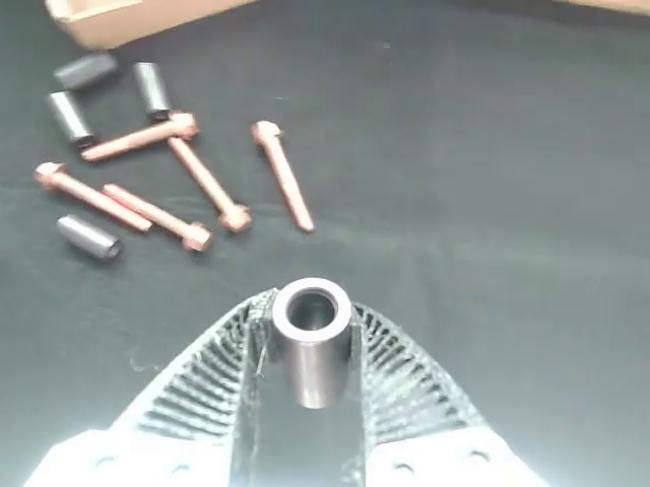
How much farther away does the point at x=83, y=103 sit than the sleeve at x=311, y=345?
(A) 55.0 cm (B) 21.8 cm (C) 34.6 cm
B
How much farther away does the point at x=344, y=201 sit than the point at x=393, y=409?
(A) 23.7 cm (B) 12.5 cm (C) 44.7 cm (D) 84.4 cm
A
Estimate the camera's range to the point at x=82, y=413.
(A) 18.7 cm (B) 30.7 cm
B
how far between the point at x=318, y=87 and the sleeve at x=311, y=345
(A) 26.0 cm (B) 48.6 cm
A
Let me know the depth of the point at x=590, y=283.
(A) 32.4 cm (B) 67.7 cm
A
Find the depth of the point at x=195, y=110.
(A) 58.6 cm (B) 103.9 cm (C) 33.1 cm
C
